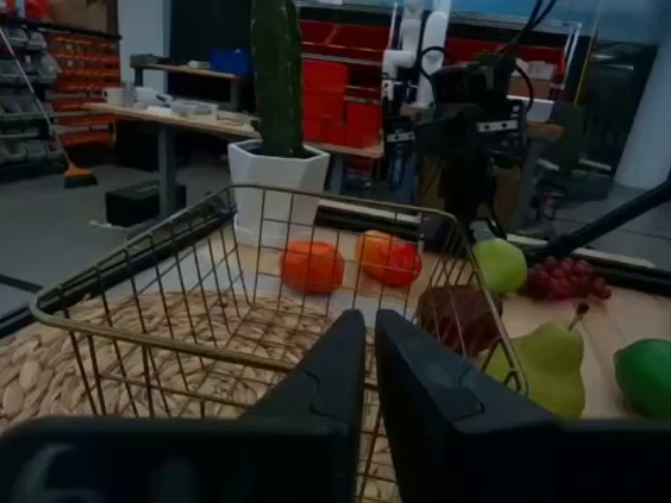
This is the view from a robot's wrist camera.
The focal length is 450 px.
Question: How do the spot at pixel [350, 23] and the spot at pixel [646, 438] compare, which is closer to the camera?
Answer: the spot at pixel [646, 438]

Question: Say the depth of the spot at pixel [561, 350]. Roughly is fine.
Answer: 0.3 m

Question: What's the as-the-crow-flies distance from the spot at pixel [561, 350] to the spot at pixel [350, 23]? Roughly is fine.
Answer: 5.0 m

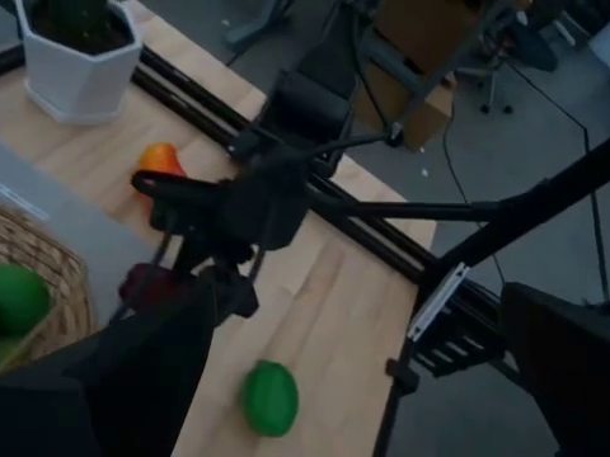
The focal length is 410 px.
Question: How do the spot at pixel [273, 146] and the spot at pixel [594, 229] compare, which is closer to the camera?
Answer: the spot at pixel [273, 146]

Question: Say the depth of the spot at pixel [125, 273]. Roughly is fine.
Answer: 0.5 m

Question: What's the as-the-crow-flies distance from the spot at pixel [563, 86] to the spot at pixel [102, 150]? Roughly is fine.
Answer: 5.3 m

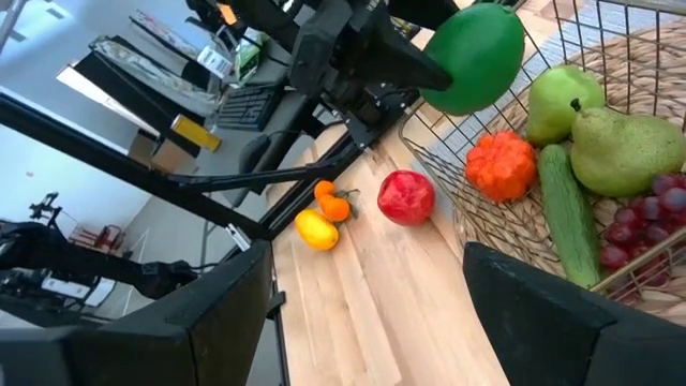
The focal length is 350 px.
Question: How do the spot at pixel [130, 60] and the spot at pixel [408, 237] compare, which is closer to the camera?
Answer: the spot at pixel [408, 237]

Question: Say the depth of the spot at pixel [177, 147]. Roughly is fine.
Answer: 5.2 m

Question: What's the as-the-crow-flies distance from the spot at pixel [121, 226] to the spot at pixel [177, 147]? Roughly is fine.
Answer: 1.6 m

